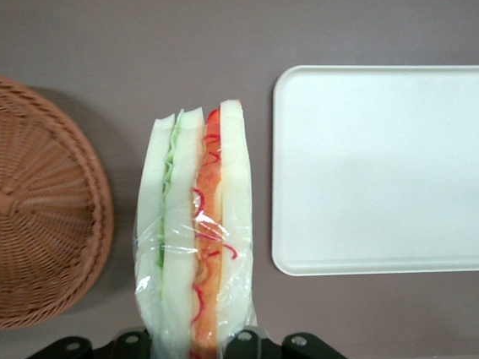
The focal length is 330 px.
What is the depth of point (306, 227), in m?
0.435
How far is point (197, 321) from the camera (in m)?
0.113
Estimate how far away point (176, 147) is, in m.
0.157
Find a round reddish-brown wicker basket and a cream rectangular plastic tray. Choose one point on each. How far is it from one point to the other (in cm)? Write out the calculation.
Round reddish-brown wicker basket: pixel (39, 211), depth ≈ 40.0 cm
Cream rectangular plastic tray: pixel (390, 153), depth ≈ 41.8 cm
Gap across the image ≈ 44.6 cm
Depth gap = 41.8 - 40.0 = 1.8 cm
Total distance = √(gap across the image² + depth gap²) = √(44.6² + 1.8²) = 44.6 cm
